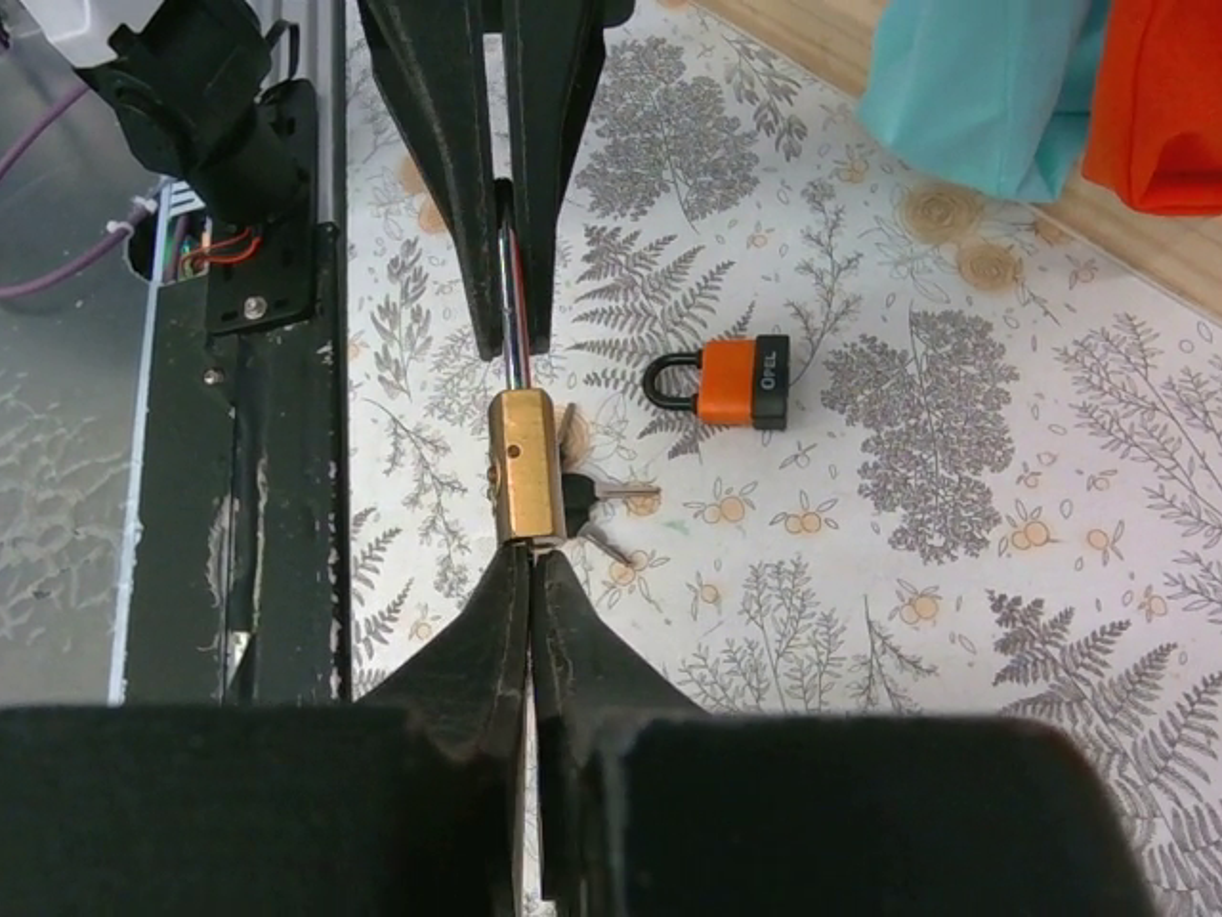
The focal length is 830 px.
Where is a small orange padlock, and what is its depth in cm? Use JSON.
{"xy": [741, 400], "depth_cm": 39.7}
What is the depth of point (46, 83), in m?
0.653
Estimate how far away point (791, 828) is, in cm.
3.1
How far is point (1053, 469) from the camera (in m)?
0.372
